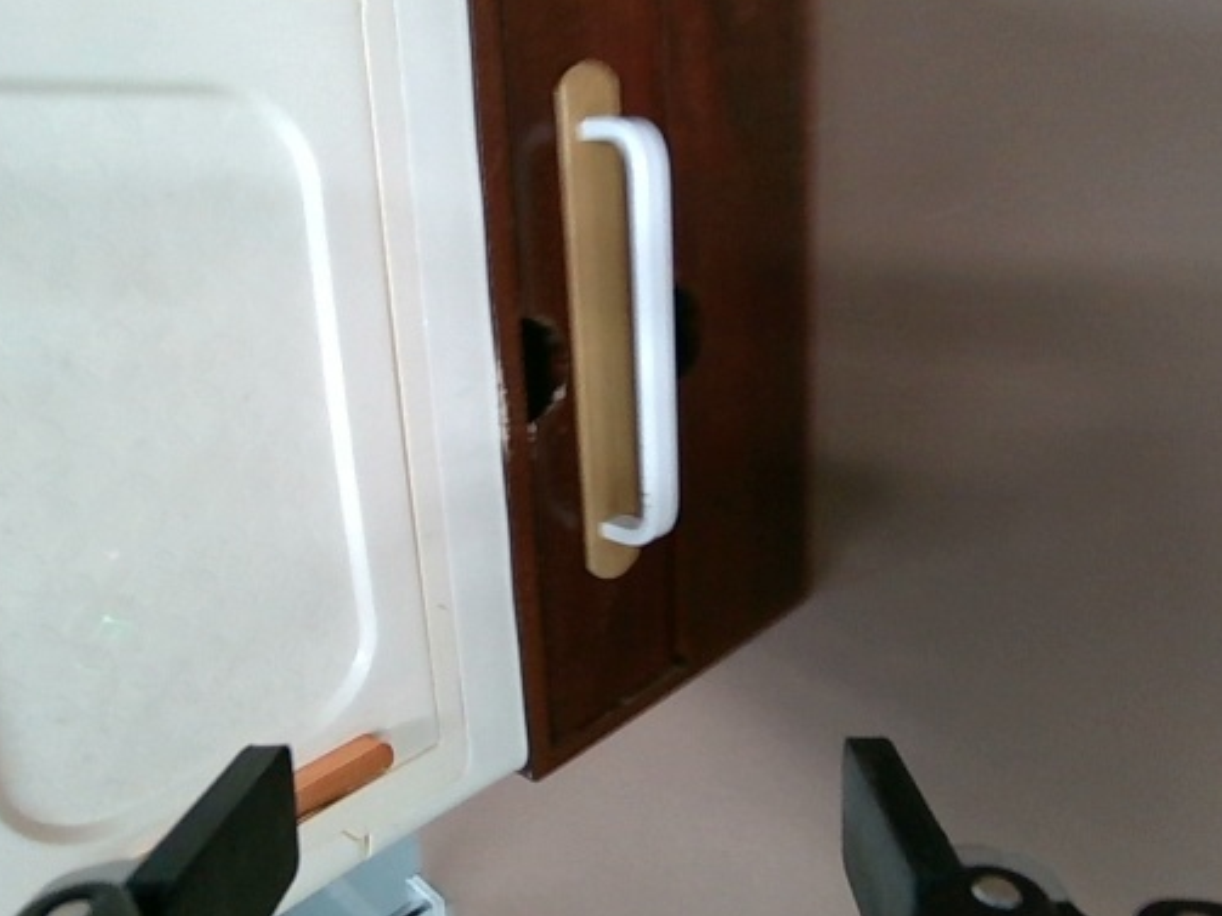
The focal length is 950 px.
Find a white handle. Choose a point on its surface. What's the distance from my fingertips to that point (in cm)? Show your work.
Where the fingertips would meet: pixel (561, 710), depth: about 16.3 cm
White handle: pixel (637, 139), depth: about 34.4 cm
Ahead = object depth - fingertip depth = 34.4 - 16.3 = 18.1 cm
Right of the fingertips: about 1.4 cm
Down from the fingertips: about -15.1 cm
Distance = sqrt(ahead^2 + right^2 + down^2) = sqrt(18.1^2 + 1.4^2 + (-15.1)^2) = 23.6 cm
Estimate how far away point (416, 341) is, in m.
0.320
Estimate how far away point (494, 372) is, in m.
0.347
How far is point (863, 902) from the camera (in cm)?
13.4
